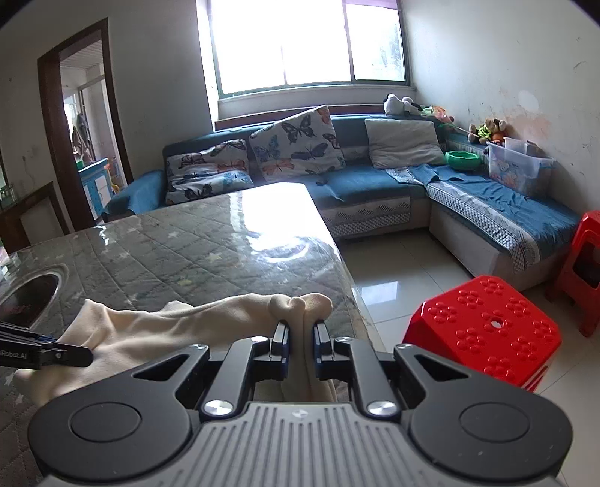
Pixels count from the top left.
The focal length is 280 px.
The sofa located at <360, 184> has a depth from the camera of 157cm.
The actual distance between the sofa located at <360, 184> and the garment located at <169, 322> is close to 153cm.
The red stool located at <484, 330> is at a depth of 43cm.
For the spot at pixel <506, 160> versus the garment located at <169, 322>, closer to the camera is the garment located at <169, 322>.
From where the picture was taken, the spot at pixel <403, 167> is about 179cm away.
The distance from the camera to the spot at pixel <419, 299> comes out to 119cm.
